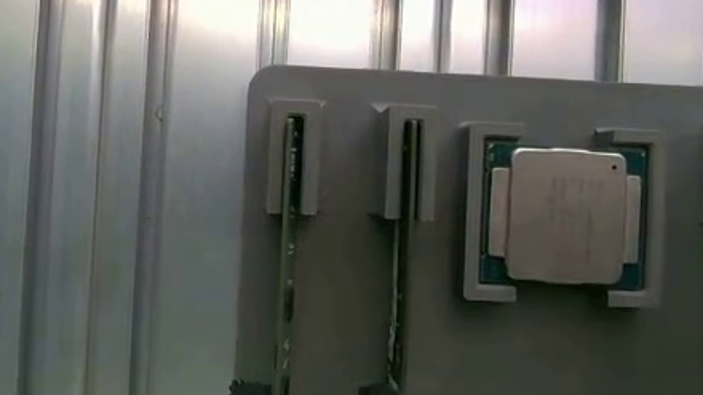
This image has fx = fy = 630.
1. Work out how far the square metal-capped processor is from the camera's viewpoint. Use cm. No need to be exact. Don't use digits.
Twenty centimetres
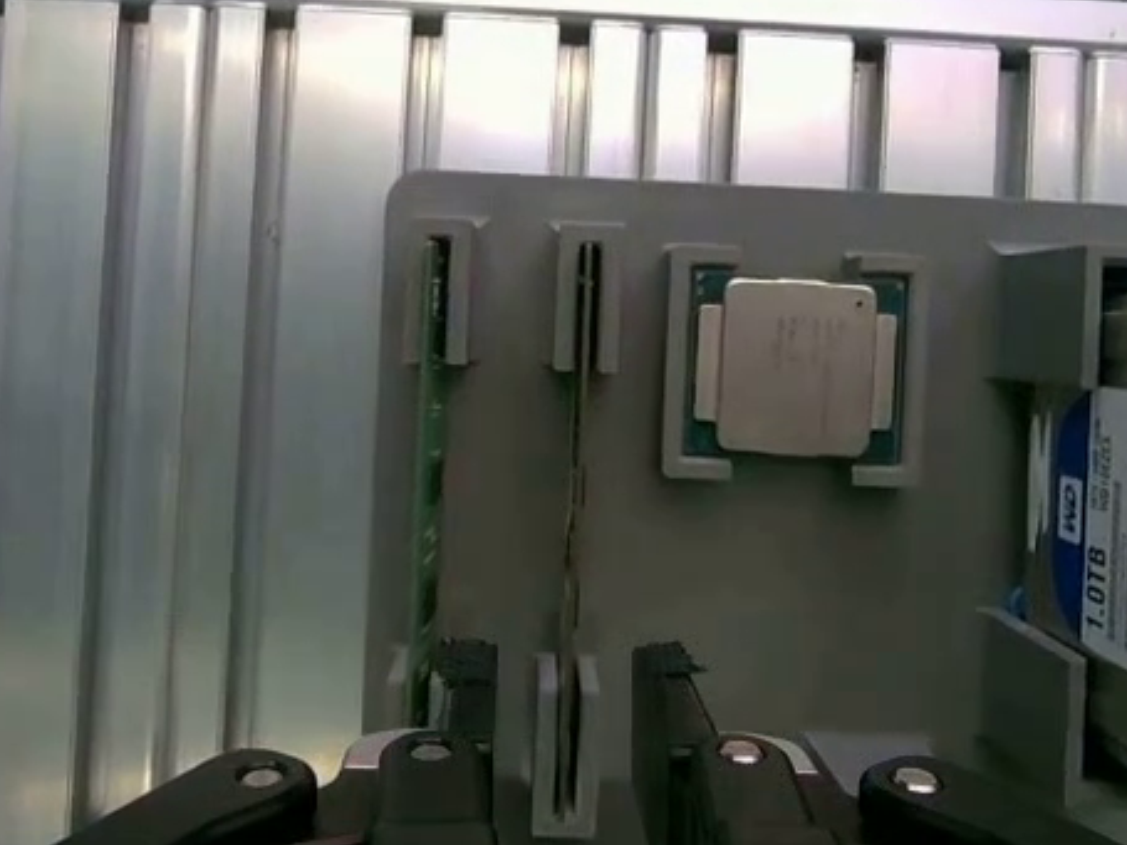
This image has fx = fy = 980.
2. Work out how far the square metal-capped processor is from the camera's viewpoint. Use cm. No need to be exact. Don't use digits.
Twenty-four centimetres
